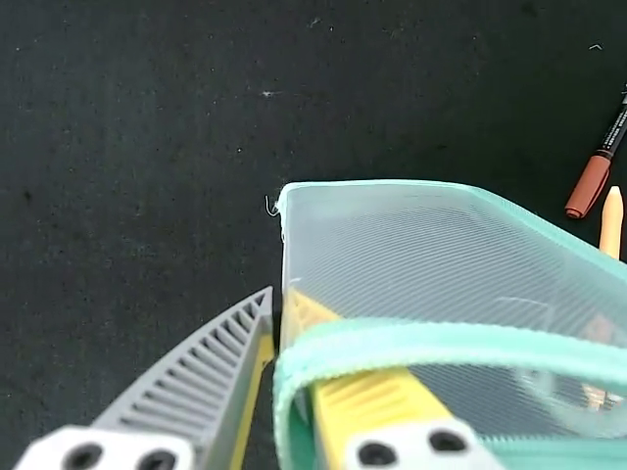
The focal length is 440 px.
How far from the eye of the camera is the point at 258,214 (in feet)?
0.92

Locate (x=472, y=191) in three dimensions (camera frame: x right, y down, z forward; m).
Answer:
(0.105, -0.023, 0.277)

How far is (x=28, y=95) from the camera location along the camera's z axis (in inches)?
11.30

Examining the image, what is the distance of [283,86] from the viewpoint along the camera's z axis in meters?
0.29

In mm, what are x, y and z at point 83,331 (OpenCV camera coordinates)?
(-137, 64, 279)

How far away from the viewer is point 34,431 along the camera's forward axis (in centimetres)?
27.5

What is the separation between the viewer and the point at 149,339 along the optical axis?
0.28 m

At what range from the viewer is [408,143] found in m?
0.28

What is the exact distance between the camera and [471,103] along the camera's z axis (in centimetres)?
28.5

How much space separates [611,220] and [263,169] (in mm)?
221

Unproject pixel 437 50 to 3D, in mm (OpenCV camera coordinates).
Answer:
(87, -115, 288)

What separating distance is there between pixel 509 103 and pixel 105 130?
25.8 cm

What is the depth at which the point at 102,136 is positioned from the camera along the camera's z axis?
0.28m

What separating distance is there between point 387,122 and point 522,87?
89 mm

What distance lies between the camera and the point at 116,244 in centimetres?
28.1

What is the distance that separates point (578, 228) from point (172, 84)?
0.27 m

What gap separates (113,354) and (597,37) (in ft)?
1.22

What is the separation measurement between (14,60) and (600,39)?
38.2 centimetres
